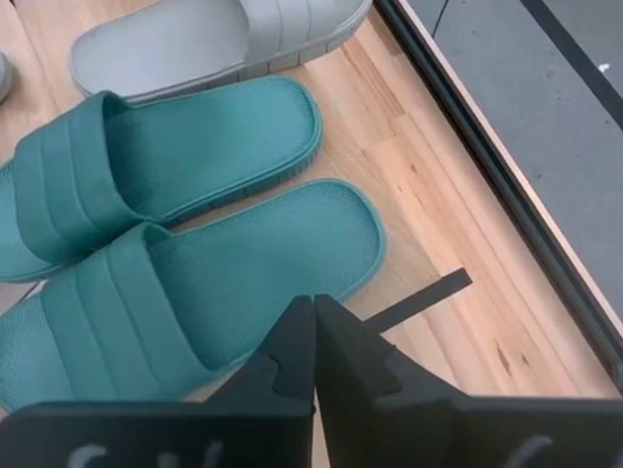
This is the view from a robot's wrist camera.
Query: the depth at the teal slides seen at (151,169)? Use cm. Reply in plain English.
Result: The teal slides seen at (151,169) have a depth from the camera of 28.3 centimeters.
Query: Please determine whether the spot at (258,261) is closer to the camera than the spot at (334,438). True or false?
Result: False.
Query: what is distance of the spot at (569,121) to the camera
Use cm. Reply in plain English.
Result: From the lens, the spot at (569,121) is about 152.5 centimeters away.
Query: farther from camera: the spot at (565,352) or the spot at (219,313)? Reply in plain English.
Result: Comparing the spot at (565,352) with the spot at (219,313), the object at greater depth is the spot at (565,352).
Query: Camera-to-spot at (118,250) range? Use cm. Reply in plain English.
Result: The estimated depth of the spot at (118,250) from the camera is 22.9 centimeters.
